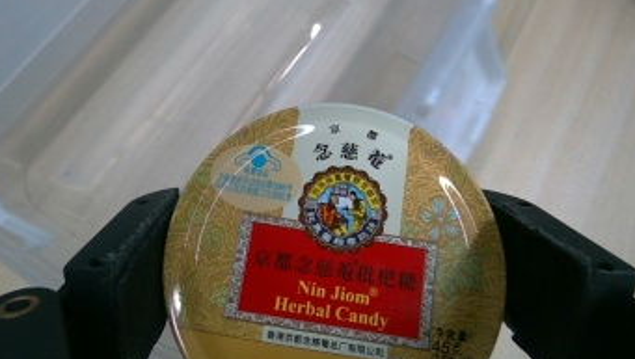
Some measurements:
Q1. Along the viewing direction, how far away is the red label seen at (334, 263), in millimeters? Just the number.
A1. 78

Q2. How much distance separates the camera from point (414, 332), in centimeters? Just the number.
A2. 7.7

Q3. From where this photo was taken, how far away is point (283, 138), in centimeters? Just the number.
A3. 8.2

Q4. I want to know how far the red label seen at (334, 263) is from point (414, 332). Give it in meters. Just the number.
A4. 0.020

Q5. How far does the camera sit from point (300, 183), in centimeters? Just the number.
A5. 8.0

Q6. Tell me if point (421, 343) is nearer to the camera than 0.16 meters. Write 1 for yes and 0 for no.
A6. 1

